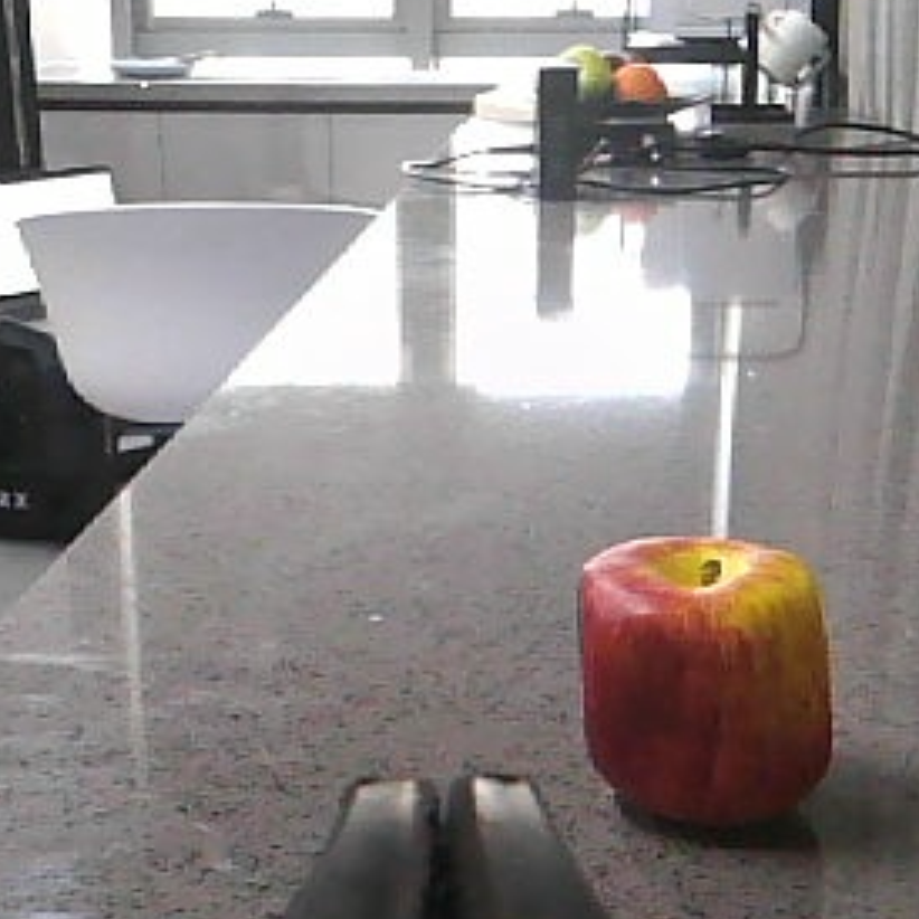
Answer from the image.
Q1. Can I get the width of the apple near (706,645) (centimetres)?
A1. Around 5.9 cm, I'd say.

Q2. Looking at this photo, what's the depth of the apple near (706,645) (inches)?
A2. Maybe 15.4 in.

